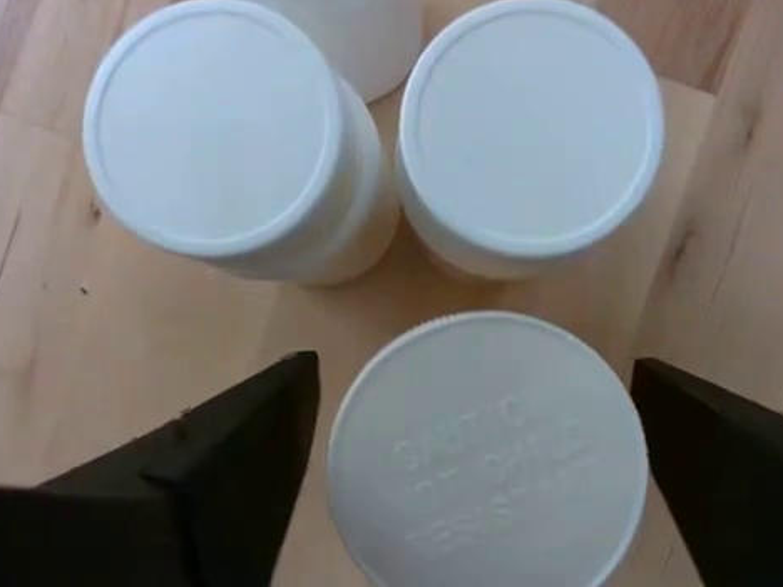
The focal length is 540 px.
If things can only be pushed leftward in the camera's view, which of the white bottle located at (240, 176) or the white cap located at (489, 450) should be pushed to widen the gap between them?
Answer:
the white bottle
Turning the picture 90 degrees anticlockwise into portrait, which half would hold the white bottle located at (240, 176), the top or bottom?
Answer:
bottom
